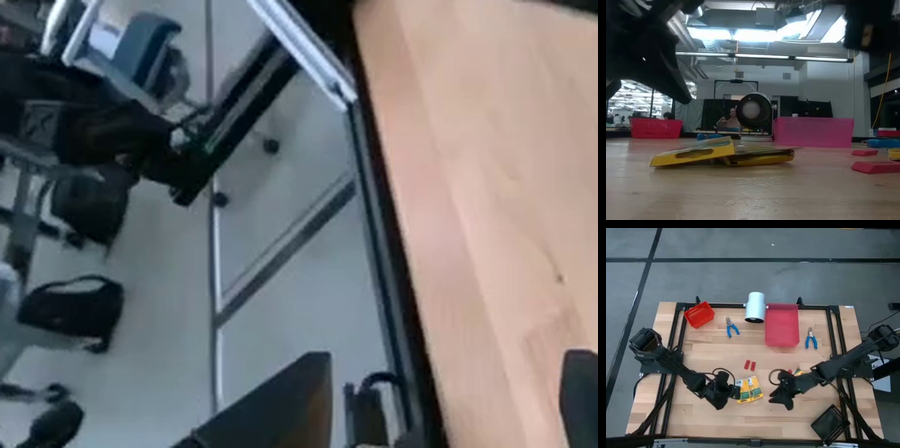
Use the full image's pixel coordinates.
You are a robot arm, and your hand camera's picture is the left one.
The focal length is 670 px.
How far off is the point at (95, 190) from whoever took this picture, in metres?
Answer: 3.821 m.
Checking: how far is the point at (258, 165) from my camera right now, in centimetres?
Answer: 276.9 cm.
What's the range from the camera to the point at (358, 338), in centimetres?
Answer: 181.2 cm.
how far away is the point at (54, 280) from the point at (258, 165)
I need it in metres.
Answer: 1.683 m.
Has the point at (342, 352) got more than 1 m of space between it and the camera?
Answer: Yes.
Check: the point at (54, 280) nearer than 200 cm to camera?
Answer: No.
